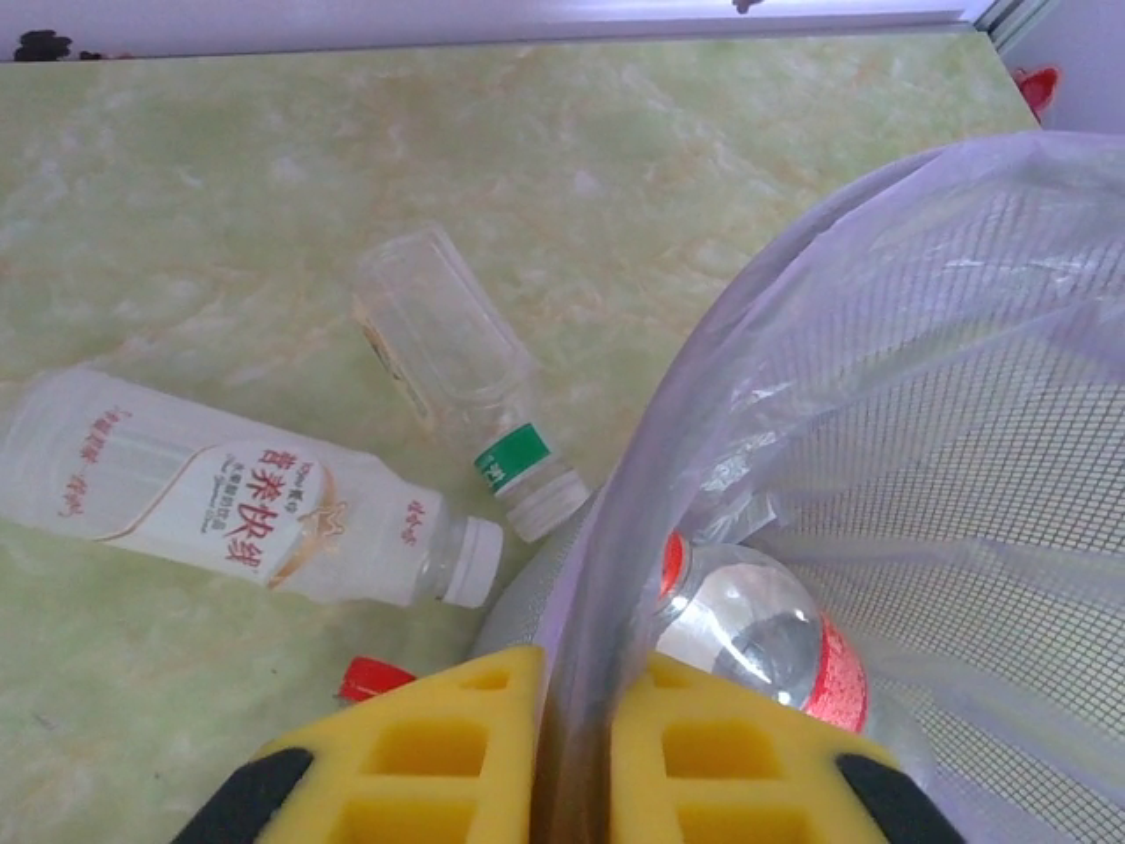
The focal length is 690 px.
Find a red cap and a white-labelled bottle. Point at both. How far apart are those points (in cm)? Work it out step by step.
Red cap: pixel (370, 677), depth ≈ 28.5 cm
White-labelled bottle: pixel (111, 461), depth ≈ 26.5 cm
Offset in the image plane ≈ 13.1 cm
Depth offset = 28.5 − 26.5 = 2.0 cm
Straight-line distance = √(offset in the image plane² + depth offset²) = √(13.1² + 2.0²) = 13.3 cm
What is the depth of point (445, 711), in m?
0.071
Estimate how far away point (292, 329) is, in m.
0.367
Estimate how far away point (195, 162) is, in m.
0.383
